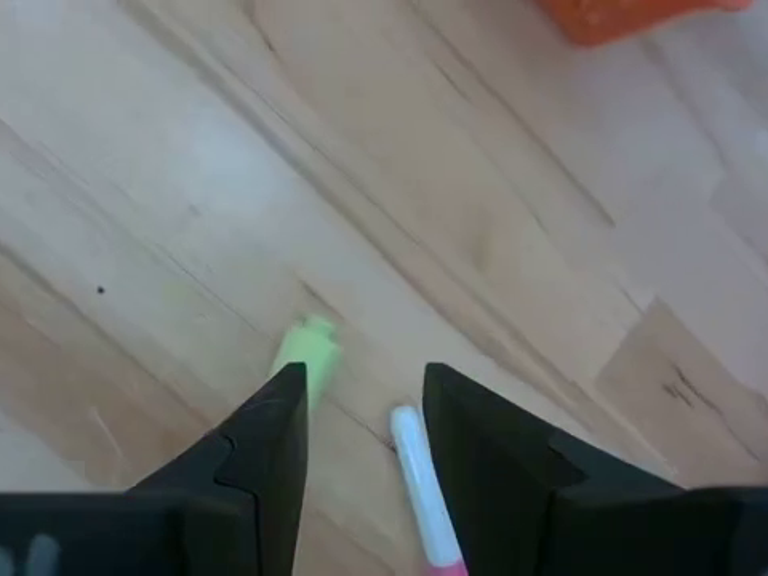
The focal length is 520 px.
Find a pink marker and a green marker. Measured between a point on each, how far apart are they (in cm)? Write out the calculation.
Pink marker: pixel (440, 546), depth ≈ 16.8 cm
Green marker: pixel (309, 346), depth ≈ 16.9 cm
Offset across the image ≈ 7.8 cm
Depth offset = 16.9 − 16.8 = 0.1 cm
Total distance = √(offset across the image² + depth offset²) = √(7.8² + 0.1²) = 7.8 cm
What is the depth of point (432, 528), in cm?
16.8
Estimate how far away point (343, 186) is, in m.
0.174
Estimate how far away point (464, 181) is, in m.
0.183
